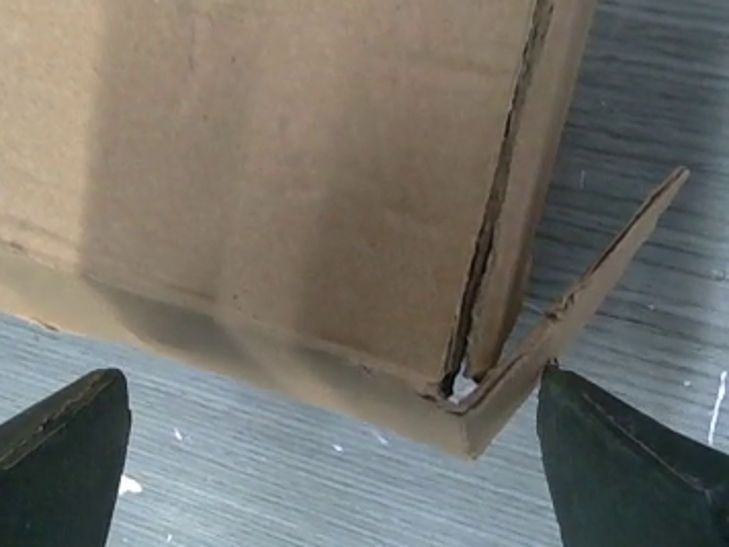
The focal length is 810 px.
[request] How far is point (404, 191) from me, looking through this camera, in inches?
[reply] 4.9 in
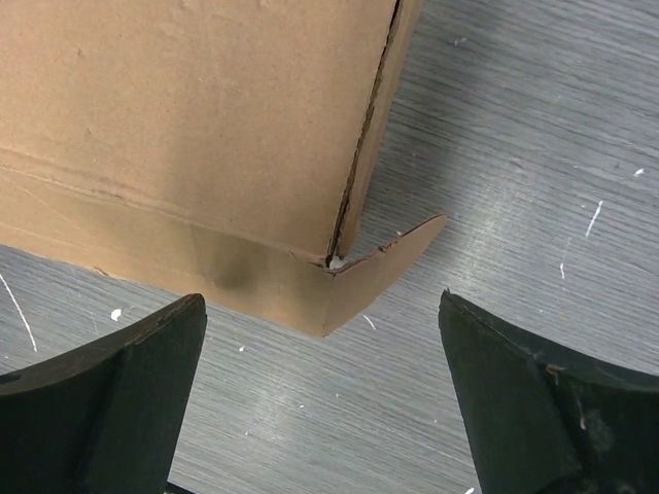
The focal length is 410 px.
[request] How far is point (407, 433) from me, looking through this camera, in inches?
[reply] 9.1 in
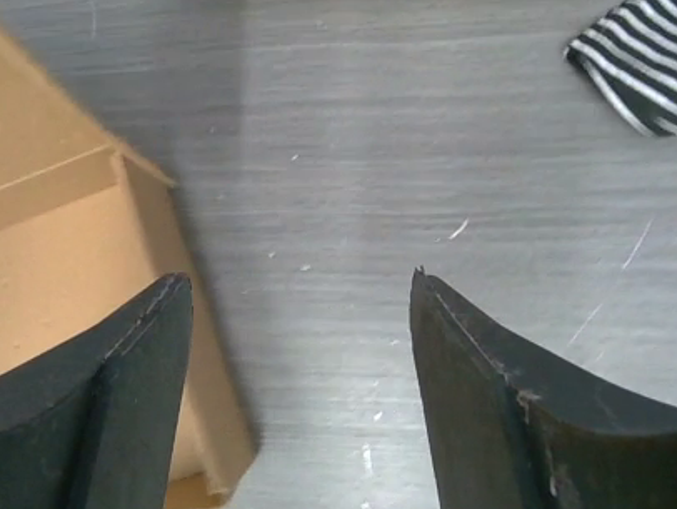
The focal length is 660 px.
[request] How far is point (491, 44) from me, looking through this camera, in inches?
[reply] 14.4 in
